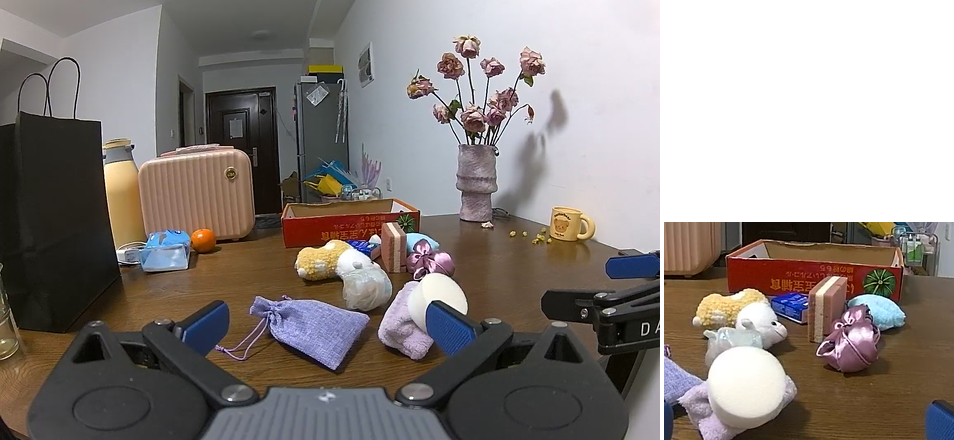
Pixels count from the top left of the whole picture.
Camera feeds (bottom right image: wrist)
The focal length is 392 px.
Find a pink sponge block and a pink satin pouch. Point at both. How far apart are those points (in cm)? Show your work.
Pink sponge block: pixel (826, 308), depth: about 51.0 cm
Pink satin pouch: pixel (852, 342), depth: about 43.8 cm
Difference in the image plane: about 4.6 cm
Depth difference = 51.0 - 43.8 = 7.2 cm
Distance = sqrt(difference in the image plane^2 + depth difference^2) = sqrt(4.6^2 + 7.2^2) = 8.5 cm
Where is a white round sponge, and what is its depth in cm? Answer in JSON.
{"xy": [745, 386], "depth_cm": 28.3}
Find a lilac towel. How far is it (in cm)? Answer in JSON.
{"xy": [712, 421], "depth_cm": 30.3}
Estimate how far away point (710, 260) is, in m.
0.880
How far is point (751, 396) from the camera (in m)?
0.281
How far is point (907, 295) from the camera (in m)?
0.764
